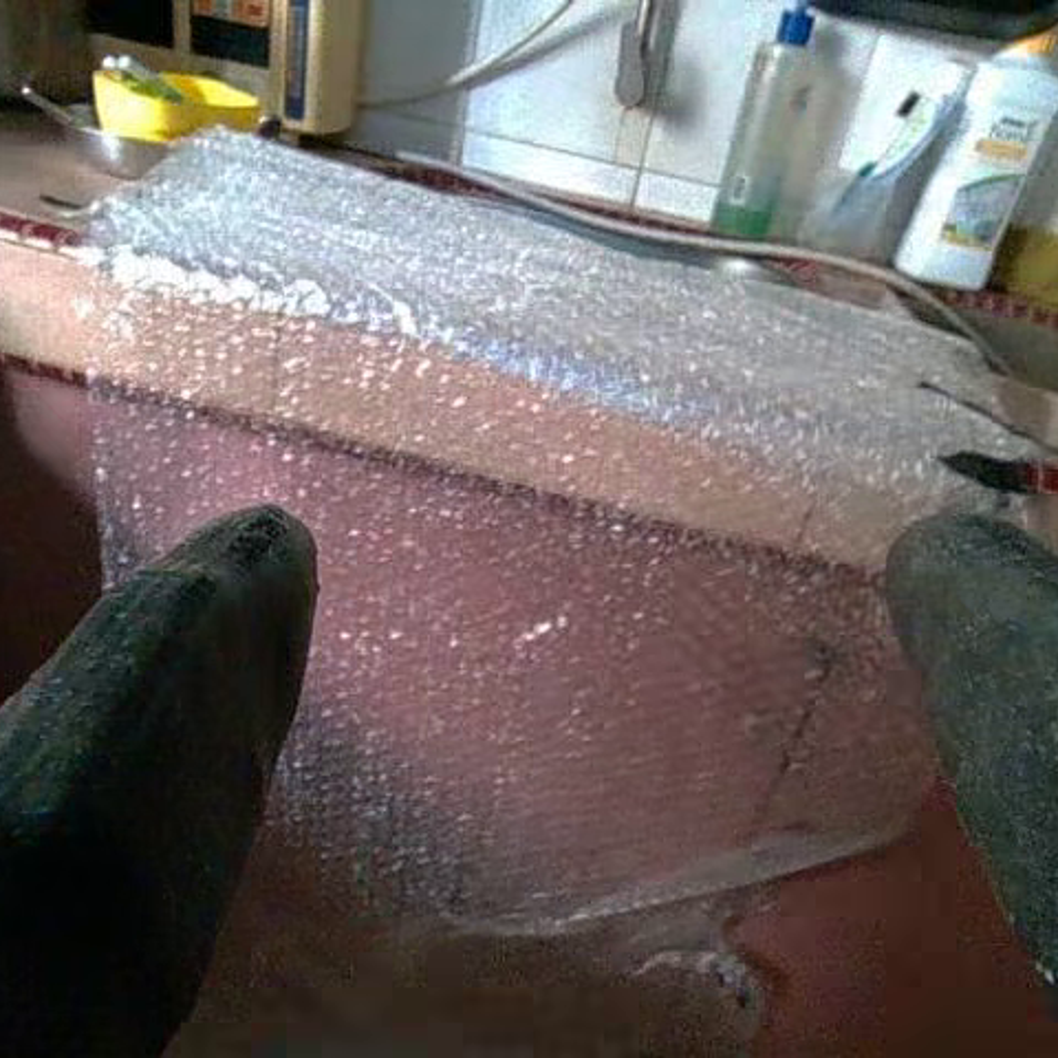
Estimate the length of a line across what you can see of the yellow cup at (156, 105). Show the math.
Physical size ≈ 10.5 cm
Endpoints: (95, 104), (258, 109)
Size in pixels = √((258 − 95)² + (109 − 104)²) = 163 px
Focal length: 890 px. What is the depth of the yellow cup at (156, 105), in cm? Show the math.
Depth = focal length × physical size ÷ size in pixels = 890 × 10.5 ÷ 163 = 57.3 cm
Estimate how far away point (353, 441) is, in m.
0.450
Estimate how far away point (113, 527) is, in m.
0.503
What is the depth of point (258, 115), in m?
0.632
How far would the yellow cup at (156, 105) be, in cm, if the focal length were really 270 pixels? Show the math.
Depth = focal length × physical size ÷ size in pixels = 270 × 10.5 ÷ 163 = 17.4 cm
